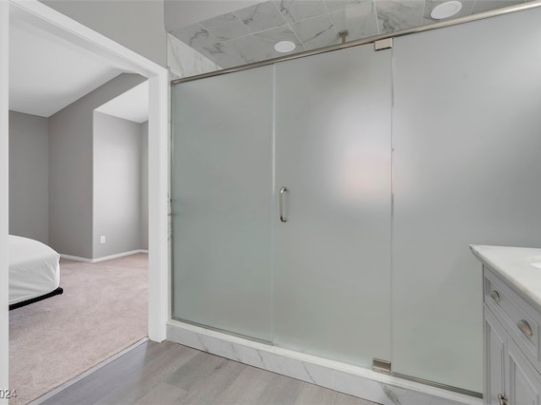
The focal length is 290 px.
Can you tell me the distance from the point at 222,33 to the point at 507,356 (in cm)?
248

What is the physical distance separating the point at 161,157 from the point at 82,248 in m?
3.70

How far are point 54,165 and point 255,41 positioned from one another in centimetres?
476

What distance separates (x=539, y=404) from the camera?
75 cm

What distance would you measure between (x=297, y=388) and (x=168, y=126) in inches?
79.2

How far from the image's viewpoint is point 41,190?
5.15m

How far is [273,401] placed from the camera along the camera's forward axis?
5.26 ft

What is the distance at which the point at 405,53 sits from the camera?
5.13 ft

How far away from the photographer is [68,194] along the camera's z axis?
16.5 feet

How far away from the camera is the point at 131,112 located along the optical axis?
5.10m

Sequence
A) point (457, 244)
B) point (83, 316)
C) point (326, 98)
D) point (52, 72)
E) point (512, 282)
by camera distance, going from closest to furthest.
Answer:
point (512, 282) → point (457, 244) → point (326, 98) → point (83, 316) → point (52, 72)

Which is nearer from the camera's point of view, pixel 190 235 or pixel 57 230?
pixel 190 235

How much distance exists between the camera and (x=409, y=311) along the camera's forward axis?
158cm

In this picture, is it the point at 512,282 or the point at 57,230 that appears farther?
the point at 57,230

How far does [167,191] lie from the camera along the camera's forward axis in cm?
227

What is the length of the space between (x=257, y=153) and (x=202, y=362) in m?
1.47

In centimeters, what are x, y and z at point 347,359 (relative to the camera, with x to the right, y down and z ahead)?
(45, 93, 172)

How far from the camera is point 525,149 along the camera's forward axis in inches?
53.6

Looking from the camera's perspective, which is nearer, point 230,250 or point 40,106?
point 230,250

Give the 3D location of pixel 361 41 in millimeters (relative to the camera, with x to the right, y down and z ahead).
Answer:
(511, -909, 1648)

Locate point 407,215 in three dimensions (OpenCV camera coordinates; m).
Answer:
(0.74, 0.07, 1.58)

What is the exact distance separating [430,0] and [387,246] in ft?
4.93

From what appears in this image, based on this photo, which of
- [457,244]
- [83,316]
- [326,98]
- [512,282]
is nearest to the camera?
[512,282]
